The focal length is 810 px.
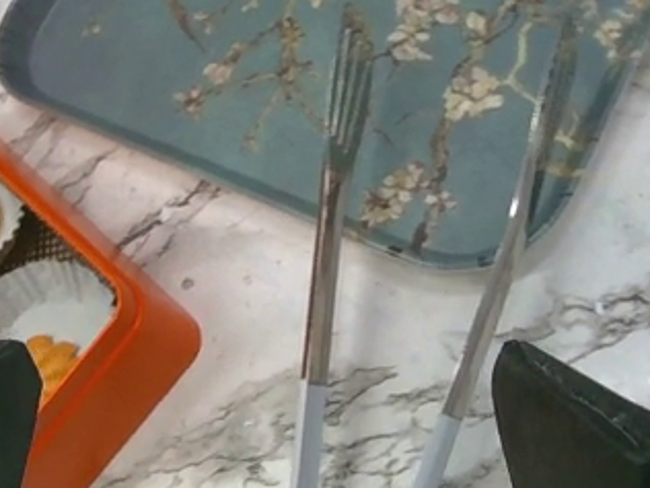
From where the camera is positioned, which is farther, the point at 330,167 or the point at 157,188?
the point at 157,188

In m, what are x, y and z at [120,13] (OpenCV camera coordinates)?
(-0.106, -0.119, 0.415)

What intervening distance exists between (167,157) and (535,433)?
270 mm

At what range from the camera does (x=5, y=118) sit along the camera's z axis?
421 mm

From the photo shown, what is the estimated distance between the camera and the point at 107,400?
1.003 ft

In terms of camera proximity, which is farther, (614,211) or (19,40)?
(19,40)

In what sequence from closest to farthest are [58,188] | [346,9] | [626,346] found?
[626,346], [346,9], [58,188]

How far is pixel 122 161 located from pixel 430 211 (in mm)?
156

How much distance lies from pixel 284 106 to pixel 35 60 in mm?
153

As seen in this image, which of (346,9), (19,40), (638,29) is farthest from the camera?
(19,40)

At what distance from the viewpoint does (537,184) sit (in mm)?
316

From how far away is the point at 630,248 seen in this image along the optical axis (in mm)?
302

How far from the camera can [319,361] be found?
0.999 ft

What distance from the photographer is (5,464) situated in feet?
0.430

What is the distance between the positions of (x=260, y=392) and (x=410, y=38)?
0.165m

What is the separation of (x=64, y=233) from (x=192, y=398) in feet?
0.284

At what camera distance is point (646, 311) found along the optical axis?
0.293 metres

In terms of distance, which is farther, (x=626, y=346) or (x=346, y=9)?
(x=346, y=9)

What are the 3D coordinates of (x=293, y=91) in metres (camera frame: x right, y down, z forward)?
(-0.015, -0.068, 0.365)

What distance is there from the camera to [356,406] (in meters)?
0.314

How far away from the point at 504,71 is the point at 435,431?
15.2 cm

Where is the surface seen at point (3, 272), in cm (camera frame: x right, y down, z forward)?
(-15.4, 1.4, 37.8)

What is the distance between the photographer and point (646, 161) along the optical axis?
311 millimetres
